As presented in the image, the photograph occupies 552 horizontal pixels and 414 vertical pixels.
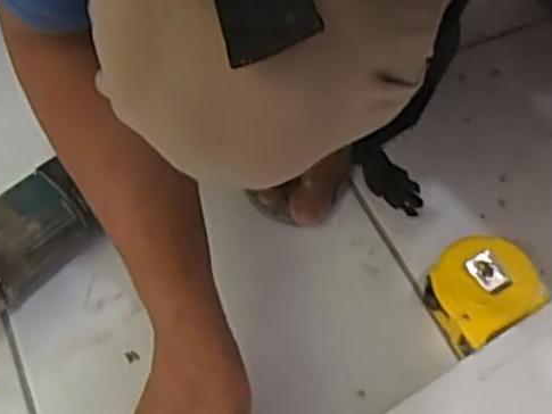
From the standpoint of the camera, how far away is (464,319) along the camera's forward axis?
1.768ft

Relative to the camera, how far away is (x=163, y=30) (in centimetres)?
29.4

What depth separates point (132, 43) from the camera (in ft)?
1.004

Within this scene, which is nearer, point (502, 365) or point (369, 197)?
point (502, 365)

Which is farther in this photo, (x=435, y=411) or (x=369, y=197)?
(x=369, y=197)

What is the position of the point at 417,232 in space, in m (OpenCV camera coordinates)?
(0.114, 0.021, 0.616)

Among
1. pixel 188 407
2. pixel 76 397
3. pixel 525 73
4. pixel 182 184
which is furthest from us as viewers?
pixel 525 73

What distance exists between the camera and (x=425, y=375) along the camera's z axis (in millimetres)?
553

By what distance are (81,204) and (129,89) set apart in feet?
0.902

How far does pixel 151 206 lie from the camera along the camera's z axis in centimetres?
46.8

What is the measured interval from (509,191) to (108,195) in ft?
1.116

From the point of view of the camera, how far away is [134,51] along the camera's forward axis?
0.306 meters

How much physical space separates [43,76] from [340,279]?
0.275 m

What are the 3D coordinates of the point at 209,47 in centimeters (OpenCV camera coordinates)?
(-2.5, -6.0, 28.8)

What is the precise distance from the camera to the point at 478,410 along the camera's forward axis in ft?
1.657

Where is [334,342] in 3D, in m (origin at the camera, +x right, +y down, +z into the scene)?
(0.044, 0.103, 0.577)

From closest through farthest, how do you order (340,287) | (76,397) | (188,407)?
(188,407), (76,397), (340,287)

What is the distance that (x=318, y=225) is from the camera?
2.067ft

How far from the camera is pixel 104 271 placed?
23.55 inches

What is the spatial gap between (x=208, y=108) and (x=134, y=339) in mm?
313

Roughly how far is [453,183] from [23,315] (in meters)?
0.362

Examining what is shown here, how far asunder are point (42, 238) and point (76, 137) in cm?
11.9

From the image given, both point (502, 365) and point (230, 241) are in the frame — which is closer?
point (502, 365)
